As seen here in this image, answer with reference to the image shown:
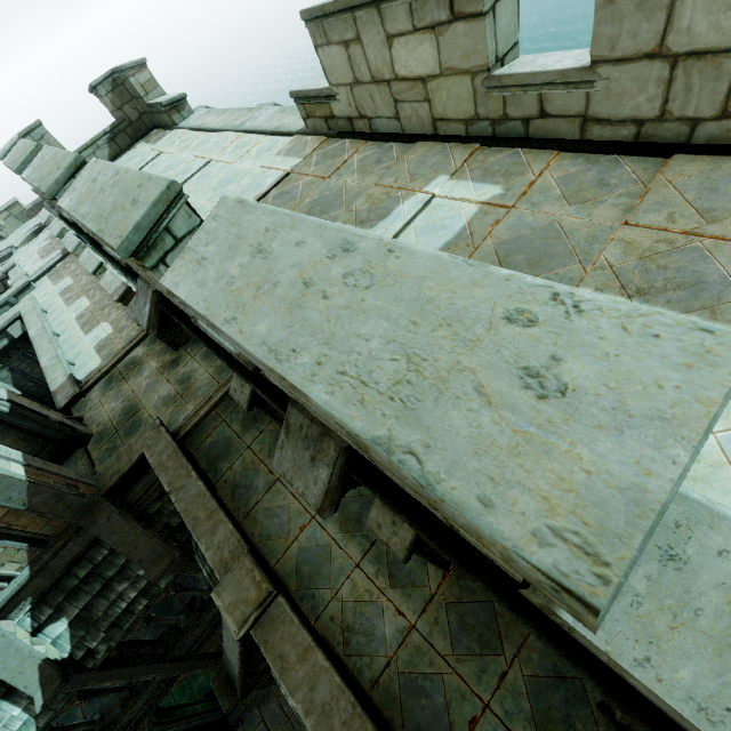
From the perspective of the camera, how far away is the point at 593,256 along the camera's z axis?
2.64 meters

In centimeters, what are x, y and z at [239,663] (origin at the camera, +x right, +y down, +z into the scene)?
(-219, 515, 633)

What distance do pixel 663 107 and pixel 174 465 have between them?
976 centimetres

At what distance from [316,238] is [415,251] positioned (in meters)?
0.47

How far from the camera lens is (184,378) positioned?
1107cm

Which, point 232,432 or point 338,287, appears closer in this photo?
point 338,287

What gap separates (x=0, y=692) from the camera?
836cm

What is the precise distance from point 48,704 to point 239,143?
1247 centimetres

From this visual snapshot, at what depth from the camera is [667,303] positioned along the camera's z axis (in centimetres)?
223

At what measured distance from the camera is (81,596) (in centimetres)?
889

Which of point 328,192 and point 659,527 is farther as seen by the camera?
point 328,192

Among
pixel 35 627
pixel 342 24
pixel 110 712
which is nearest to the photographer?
pixel 342 24

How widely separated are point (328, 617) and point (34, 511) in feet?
21.7

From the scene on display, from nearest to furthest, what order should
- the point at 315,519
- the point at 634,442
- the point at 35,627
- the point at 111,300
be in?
the point at 634,442, the point at 315,519, the point at 35,627, the point at 111,300

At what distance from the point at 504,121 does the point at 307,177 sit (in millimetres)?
2583

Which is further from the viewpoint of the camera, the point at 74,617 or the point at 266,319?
the point at 74,617

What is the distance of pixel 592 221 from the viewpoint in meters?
2.82

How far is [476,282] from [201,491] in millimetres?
8274

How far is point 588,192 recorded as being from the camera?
3.02 metres

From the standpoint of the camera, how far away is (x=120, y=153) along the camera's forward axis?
9695mm

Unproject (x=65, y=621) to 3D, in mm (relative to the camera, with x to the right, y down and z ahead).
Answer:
(-7203, 6161, 8781)

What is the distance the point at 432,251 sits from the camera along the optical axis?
3.81 feet

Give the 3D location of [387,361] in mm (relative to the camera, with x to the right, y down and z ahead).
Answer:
(65, -12, 1069)
